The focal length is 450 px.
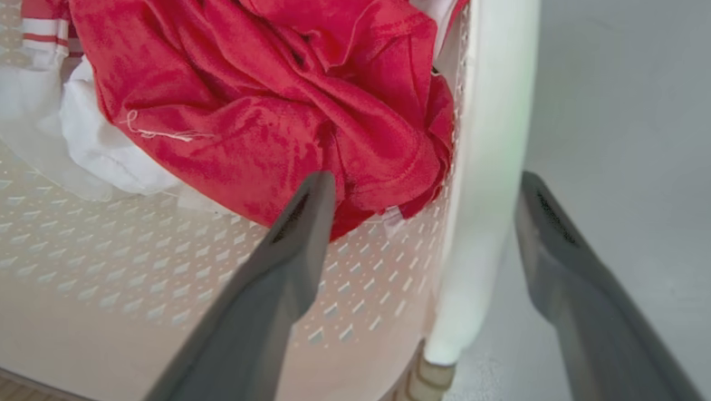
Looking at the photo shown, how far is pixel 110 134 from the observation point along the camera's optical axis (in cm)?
26.2

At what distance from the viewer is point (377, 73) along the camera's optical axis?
0.226 meters

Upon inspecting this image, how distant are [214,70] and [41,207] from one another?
0.146 meters

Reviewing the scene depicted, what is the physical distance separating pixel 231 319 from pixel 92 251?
0.728ft

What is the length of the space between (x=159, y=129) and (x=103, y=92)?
0.036 m

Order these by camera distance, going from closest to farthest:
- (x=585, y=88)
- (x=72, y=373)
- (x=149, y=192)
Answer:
(x=72, y=373), (x=585, y=88), (x=149, y=192)

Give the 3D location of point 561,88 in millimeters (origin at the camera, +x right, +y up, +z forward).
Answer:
(115, 63, 236)

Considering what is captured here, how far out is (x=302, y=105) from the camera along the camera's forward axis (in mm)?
227

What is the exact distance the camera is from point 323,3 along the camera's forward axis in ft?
0.691

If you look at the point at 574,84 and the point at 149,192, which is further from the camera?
the point at 149,192

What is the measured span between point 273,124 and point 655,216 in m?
0.220

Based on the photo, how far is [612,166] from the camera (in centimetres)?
24.0

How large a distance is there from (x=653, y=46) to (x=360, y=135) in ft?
0.539

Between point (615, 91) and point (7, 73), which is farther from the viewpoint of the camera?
point (7, 73)

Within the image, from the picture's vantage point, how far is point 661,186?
23.4 centimetres

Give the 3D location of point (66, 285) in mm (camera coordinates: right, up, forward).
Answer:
(-142, -41, 243)

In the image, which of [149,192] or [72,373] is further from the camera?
[149,192]

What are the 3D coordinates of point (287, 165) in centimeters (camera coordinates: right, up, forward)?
(-3.6, 1.9, 24.1)

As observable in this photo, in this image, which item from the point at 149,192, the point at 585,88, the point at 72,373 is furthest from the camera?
the point at 149,192

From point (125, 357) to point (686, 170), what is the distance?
288 millimetres

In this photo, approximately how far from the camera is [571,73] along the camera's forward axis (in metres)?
0.232

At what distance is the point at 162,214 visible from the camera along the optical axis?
29.0cm

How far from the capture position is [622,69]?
8.77 inches
